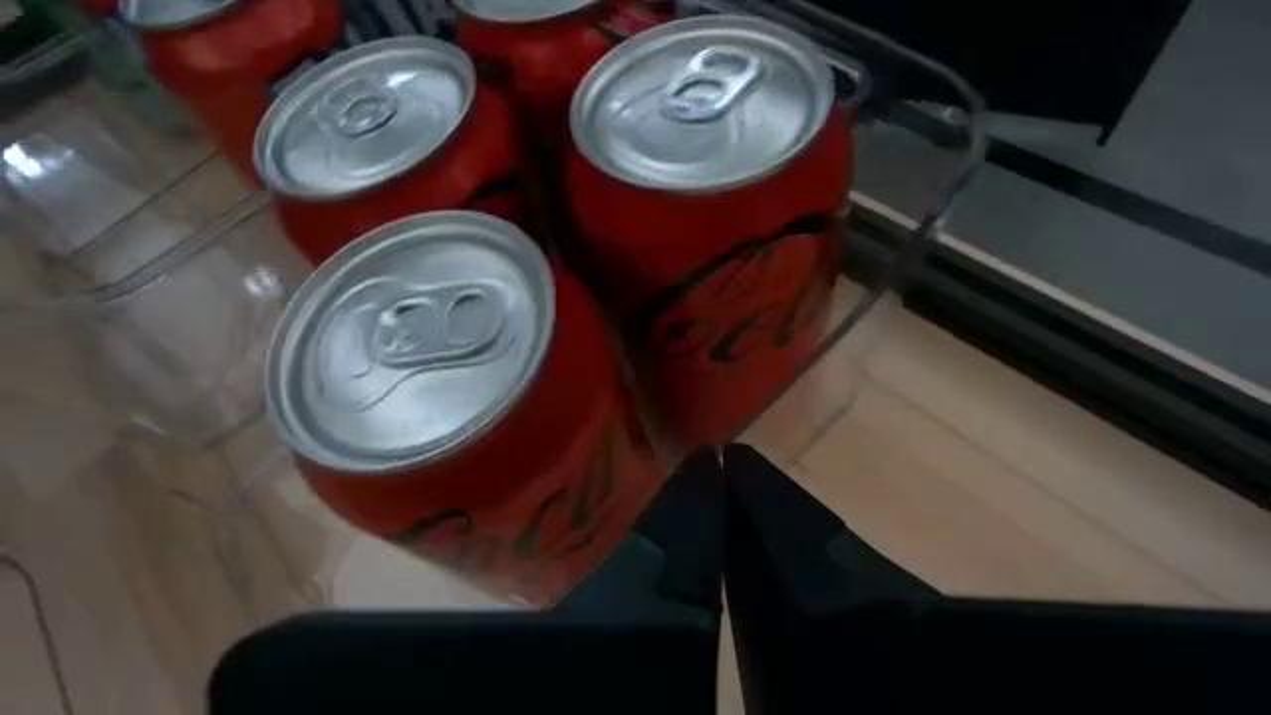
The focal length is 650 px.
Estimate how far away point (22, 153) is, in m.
0.410
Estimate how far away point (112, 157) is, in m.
0.390
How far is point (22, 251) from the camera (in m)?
0.359
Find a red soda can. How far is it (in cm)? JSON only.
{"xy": [707, 118], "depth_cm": 13.4}
